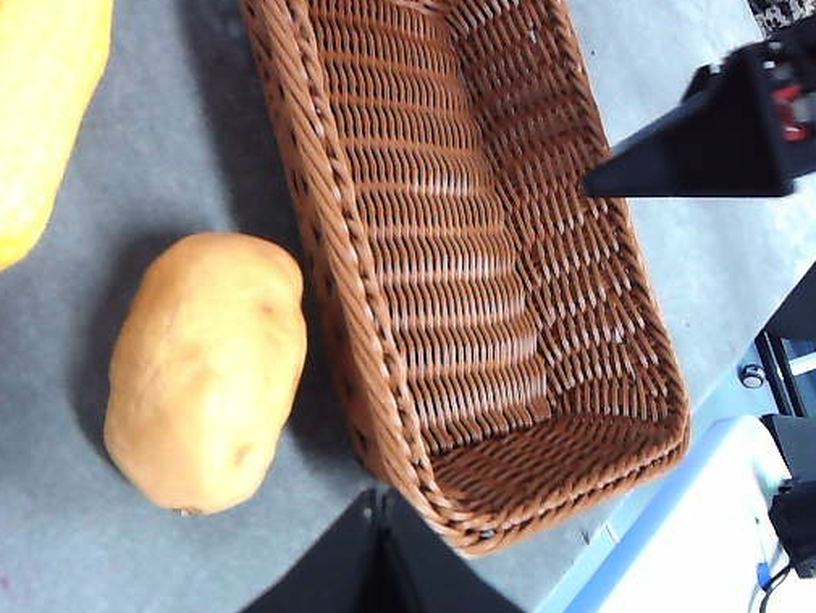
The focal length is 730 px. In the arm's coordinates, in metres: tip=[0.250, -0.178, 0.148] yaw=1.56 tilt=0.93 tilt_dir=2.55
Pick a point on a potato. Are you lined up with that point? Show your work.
Potato: pixel (207, 372)
Spot straight below the gripper: (124, 578)
Gap right in the image ~ 0.000 m
Gap up in the image ~ 0.054 m
Image right, in the arm's axes = (cos(yaw), sin(yaw)) = (cos(1.56), sin(1.56)) = (0.011, 1.000)
Image up, in the arm's axes = (-sin(yaw), cos(yaw)) = (-1.000, 0.011)
Move = gap right * image right + gap up * image up = 0.000 * (0.011, 1.000) + 0.054 * (-1.000, 0.011) = (-0.054, 0.001) m
Goal = tip + move = (0.250, -0.178) + (-0.054, 0.001) = (0.196, -0.177) m
Length of the move = sqrt((-0.054)**2 + 0.001**2) = 0.054 m
Lined up (within 0.02 m)? 0.054 >= 0.02, so no
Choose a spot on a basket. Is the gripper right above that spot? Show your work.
Basket: pixel (488, 511)
Spot straight below the gripper: (124, 578)
Gap right in the image ~ 0.108 m
Gap up in the image ~ 0.023 m
Image right, in the arm's axes = (cos(yaw), sin(yaw)) = (cos(1.56), sin(1.56)) = (0.011, 1.000)
Image up, in the arm's axes = (-sin(yaw), cos(yaw)) = (-1.000, 0.011)
Move = gap right * image right + gap up * image up = 0.108 * (0.011, 1.000) + 0.023 * (-1.000, 0.011) = (-0.022, 0.108) m
Goal = tip + move = (0.250, -0.178) + (-0.022, 0.108) = (0.228, -0.070) m
Length of the move = sqrt((-0.022)**2 + 0.108**2) = 0.110 m
Lined up (within 0.02 m)? 0.110 >= 0.02, so no
